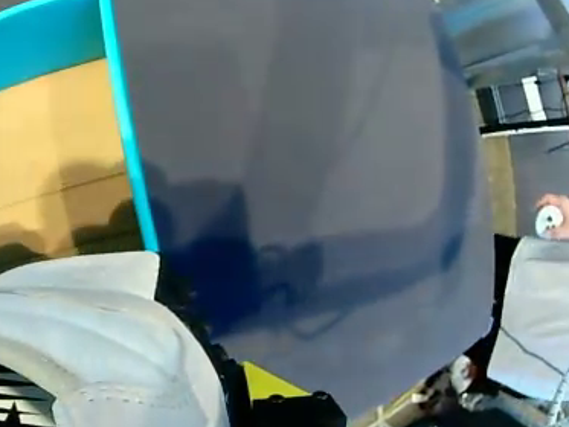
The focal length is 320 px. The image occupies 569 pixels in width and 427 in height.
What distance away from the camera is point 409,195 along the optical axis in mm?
486

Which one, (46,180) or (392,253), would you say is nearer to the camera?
(46,180)

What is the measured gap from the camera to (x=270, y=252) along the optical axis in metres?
0.39

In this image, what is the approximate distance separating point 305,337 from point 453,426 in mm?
1885

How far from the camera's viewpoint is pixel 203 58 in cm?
35.5

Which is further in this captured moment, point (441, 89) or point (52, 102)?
point (441, 89)

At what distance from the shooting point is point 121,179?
31.4 cm

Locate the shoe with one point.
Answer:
(98, 388)

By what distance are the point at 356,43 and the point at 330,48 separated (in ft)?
0.18

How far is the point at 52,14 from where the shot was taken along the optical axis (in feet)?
0.60

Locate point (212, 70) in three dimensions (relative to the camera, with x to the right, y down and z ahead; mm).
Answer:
(-80, -176, 360)

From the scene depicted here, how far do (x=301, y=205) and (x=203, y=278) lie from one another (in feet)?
0.49

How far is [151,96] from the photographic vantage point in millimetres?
331

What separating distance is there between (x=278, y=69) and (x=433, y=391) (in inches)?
76.75

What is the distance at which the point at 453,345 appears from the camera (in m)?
0.56

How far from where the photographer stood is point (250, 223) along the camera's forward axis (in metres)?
0.38

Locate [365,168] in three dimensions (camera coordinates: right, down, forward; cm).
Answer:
(11.7, -6.4, 44.9)
